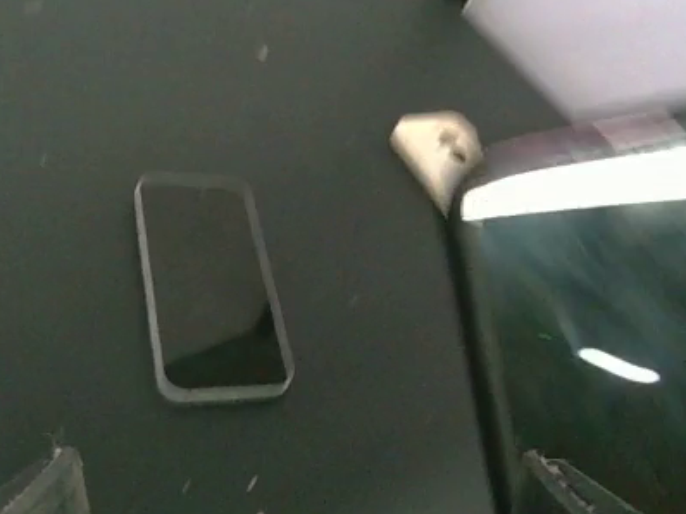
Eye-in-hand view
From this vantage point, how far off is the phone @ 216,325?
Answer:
364 mm
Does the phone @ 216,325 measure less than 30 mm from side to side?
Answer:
no
